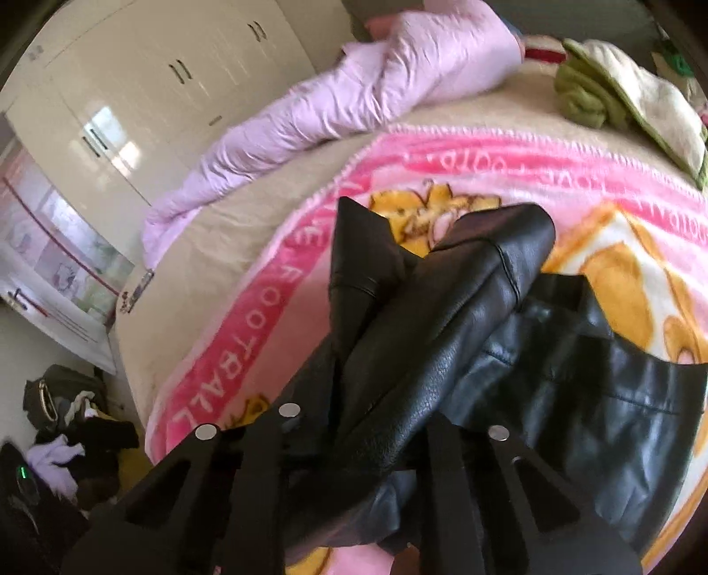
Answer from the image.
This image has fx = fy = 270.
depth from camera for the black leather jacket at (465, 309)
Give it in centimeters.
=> The black leather jacket at (465, 309) sits about 8.4 centimeters away.
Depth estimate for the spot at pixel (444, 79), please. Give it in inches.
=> Roughly 20.6 inches from the viewpoint.
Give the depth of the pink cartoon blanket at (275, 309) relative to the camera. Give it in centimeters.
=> It's about 35.8 centimeters away.
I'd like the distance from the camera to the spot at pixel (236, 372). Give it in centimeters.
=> It's about 32.7 centimeters away.
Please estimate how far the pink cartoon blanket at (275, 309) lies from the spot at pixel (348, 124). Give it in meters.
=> Somewhere around 0.517 meters.
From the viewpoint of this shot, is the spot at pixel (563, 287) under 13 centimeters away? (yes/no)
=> no
